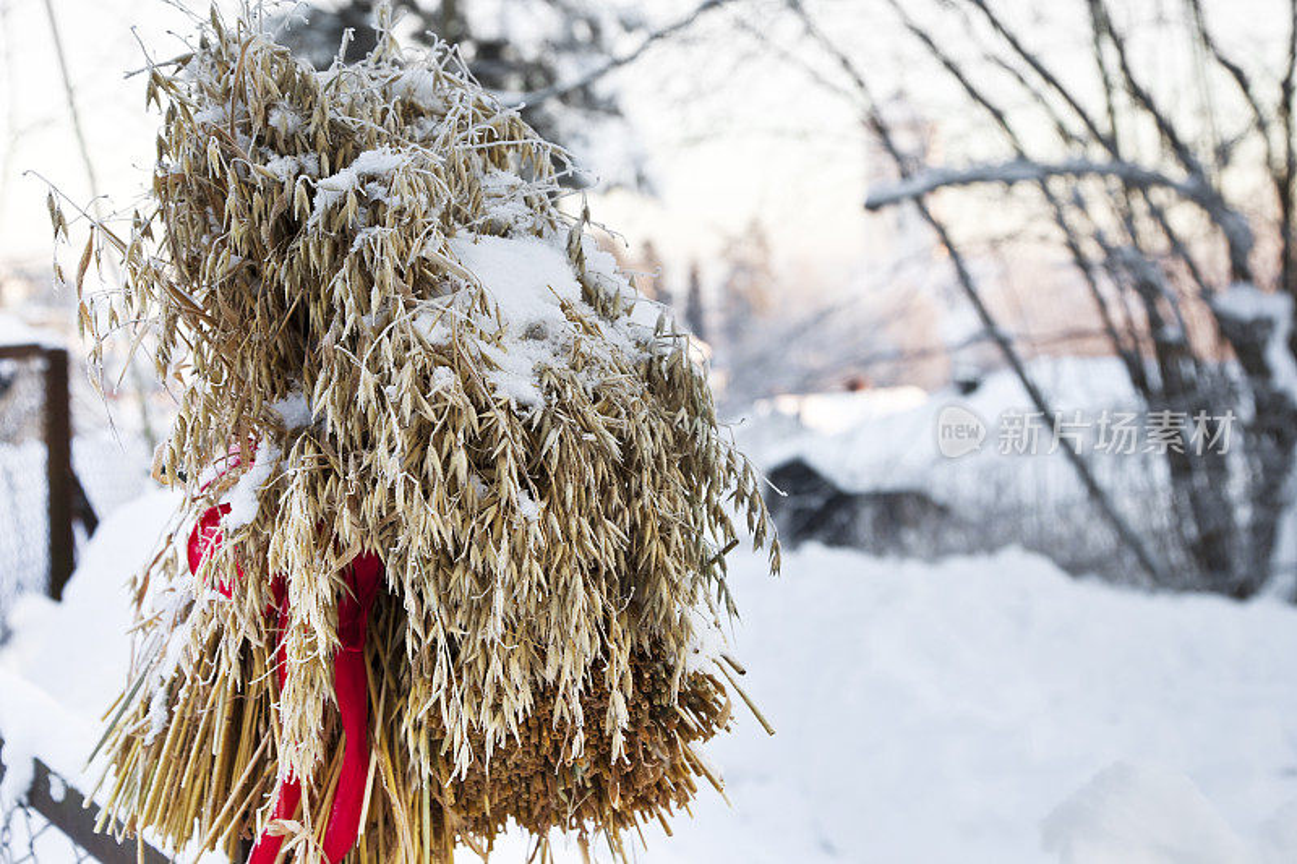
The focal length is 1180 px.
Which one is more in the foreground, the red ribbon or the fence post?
the red ribbon

